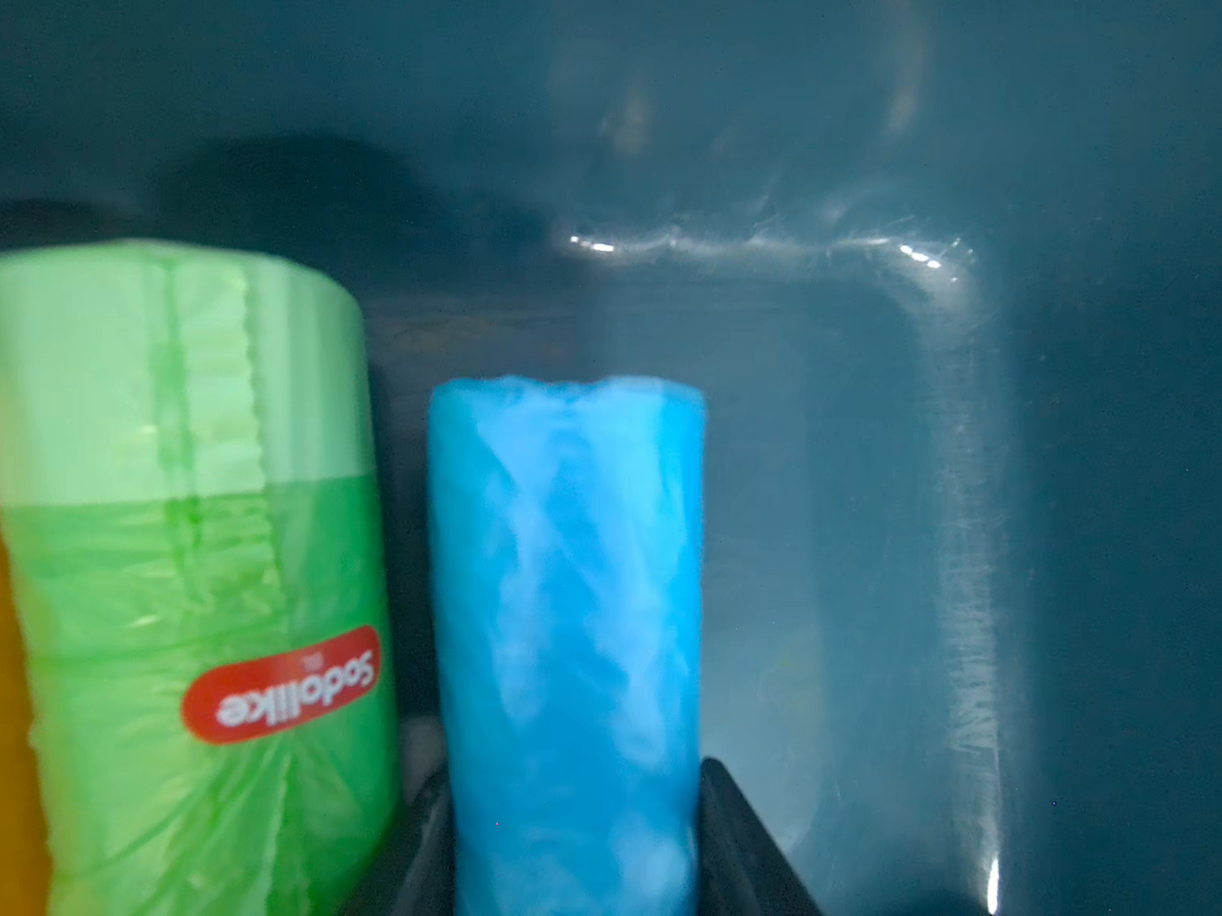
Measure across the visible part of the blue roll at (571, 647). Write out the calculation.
Physical size ≈ 3.9 cm
Edge pixels: (437, 647), (699, 647)
Apparent size = 699 - 437 = 262 px
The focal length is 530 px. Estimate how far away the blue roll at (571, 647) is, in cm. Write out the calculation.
Depth = focal length × physical size / apparent size = 530 × 3.9 / 262 = 7.9 cm
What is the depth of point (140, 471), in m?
0.063
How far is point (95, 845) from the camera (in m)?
0.062
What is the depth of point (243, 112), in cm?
7.9
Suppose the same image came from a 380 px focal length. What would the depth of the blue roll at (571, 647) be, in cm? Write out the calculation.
Depth = focal length × physical size / apparent size = 380 × 3.9 / 262 = 5.7 cm
